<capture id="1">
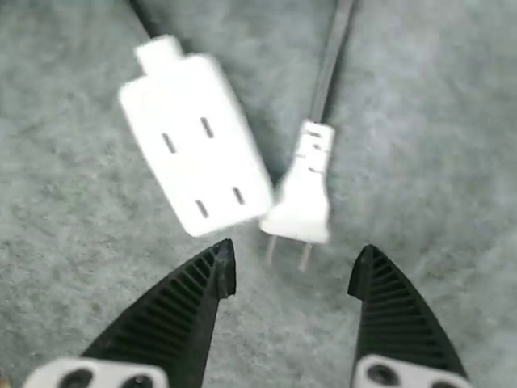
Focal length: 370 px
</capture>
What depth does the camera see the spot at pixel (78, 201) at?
13.9cm.
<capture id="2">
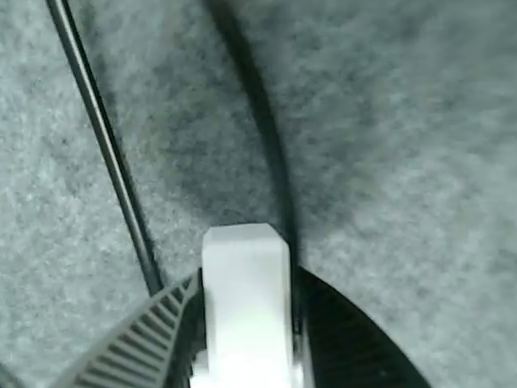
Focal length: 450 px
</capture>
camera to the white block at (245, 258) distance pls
10.8cm.
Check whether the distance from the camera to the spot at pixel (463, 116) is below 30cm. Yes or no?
Yes.
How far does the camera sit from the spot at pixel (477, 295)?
13.7cm.
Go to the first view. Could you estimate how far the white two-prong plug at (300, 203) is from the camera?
13.3cm.
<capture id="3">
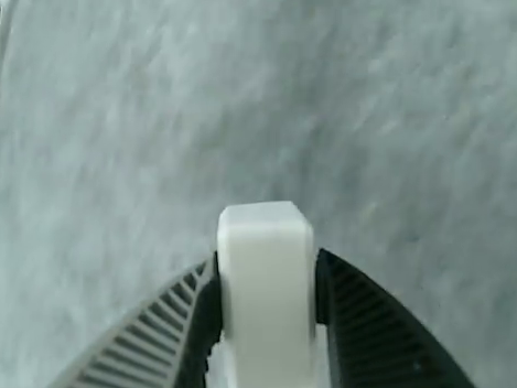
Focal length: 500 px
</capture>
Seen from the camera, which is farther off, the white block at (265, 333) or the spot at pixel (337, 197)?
The spot at pixel (337, 197).
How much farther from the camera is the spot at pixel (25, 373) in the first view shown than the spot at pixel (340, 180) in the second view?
5.2cm.
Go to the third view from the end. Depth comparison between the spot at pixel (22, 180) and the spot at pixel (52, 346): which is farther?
The spot at pixel (52, 346).
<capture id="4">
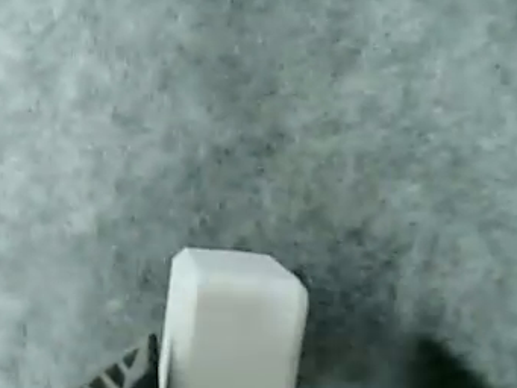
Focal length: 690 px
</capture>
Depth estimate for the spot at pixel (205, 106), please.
13.3cm.
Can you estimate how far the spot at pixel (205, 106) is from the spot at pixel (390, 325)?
5.4cm.
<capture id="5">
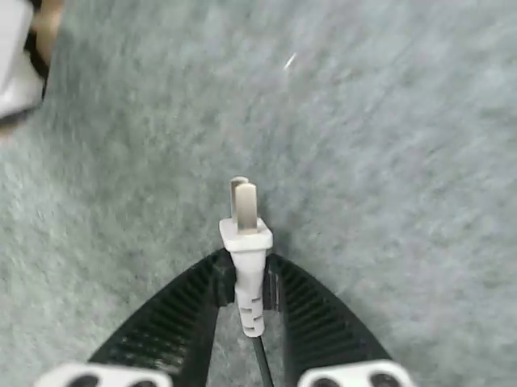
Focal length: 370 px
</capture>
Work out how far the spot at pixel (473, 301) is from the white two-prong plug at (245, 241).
7.4cm.
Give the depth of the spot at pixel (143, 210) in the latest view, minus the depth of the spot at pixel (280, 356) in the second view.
3.7cm.
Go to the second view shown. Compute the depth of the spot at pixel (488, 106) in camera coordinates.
11.3cm.
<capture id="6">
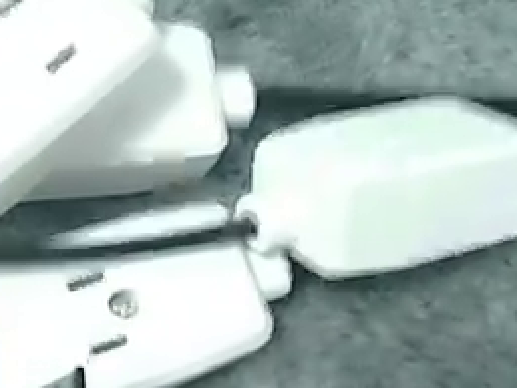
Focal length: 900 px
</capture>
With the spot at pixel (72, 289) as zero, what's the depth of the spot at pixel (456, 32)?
4.6cm.
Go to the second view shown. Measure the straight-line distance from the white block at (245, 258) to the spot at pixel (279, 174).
2.8cm.
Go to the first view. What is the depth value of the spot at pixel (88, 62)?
11.9cm.
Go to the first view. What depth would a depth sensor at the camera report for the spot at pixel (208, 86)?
11.1cm.
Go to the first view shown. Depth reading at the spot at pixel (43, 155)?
13.1cm.
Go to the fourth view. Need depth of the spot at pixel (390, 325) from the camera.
12.7cm.
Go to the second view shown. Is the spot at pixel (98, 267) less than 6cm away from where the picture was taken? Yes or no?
No.
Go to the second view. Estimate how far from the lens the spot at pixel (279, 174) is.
12.5cm.
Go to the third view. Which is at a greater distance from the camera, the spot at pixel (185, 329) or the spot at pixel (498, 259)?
The spot at pixel (498, 259).
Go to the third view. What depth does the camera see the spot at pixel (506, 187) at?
14.1cm.
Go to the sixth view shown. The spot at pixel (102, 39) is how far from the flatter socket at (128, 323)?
4.5cm.
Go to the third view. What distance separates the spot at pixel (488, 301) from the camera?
14.9cm.
